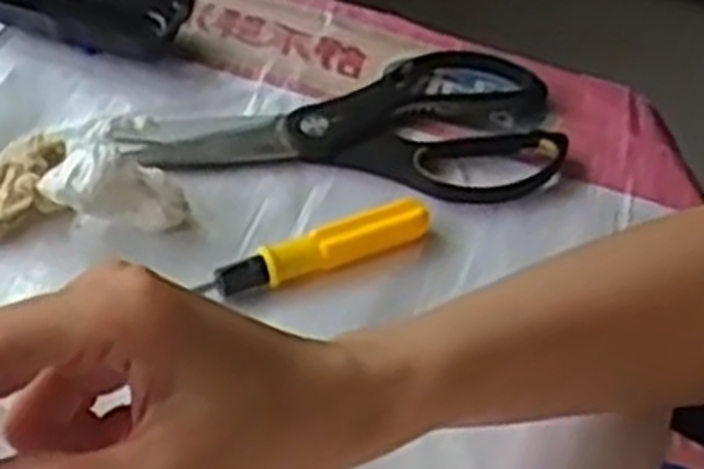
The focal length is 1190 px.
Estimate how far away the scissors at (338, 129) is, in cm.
57.8
